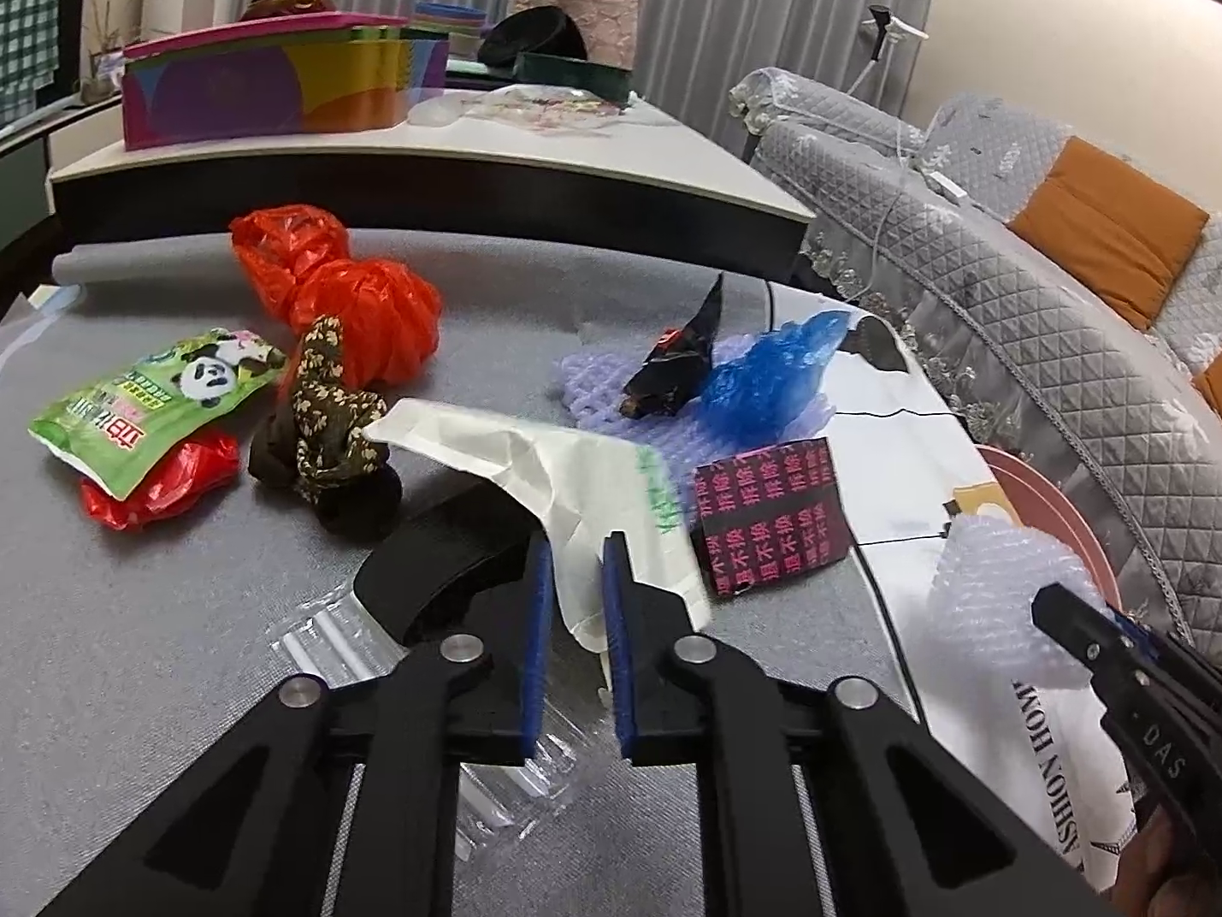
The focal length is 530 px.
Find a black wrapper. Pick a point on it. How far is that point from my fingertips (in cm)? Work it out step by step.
Where the fingertips would meet: pixel (580, 553), depth ≈ 13.1 cm
Black wrapper: pixel (679, 363), depth ≈ 22.6 cm
Ahead = object depth - fingertip depth = 22.6 - 13.1 = 9.5 cm
Right of the fingertips ≈ 4.3 cm
Down from the fingertips ≈ -5.7 cm
Distance = √(ahead² + right² + down²) = √(9.5² + 4.3² + (-5.7)²) = 11.9 cm
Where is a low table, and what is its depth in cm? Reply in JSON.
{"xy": [444, 158], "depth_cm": 27.6}
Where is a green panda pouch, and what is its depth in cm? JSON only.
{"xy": [153, 406], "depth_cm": 17.2}
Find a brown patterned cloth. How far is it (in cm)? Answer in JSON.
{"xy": [333, 423], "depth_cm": 16.5}
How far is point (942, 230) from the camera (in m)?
0.726
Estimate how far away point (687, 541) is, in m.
0.175
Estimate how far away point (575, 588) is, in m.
0.127
